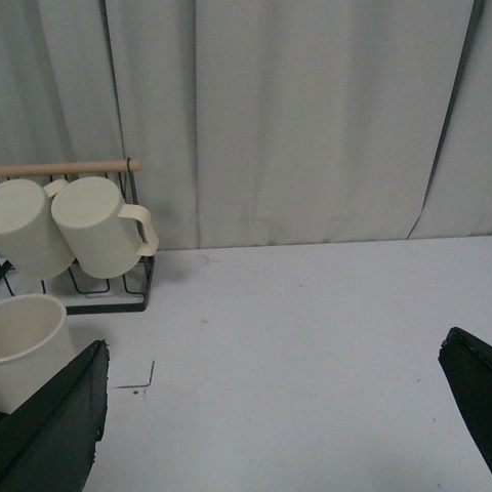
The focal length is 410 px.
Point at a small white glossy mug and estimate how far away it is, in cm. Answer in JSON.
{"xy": [11, 214], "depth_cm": 42.0}
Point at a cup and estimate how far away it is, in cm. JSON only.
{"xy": [15, 342], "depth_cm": 41.8}
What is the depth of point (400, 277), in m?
0.576
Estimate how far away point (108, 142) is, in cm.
51.9
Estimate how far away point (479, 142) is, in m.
0.547
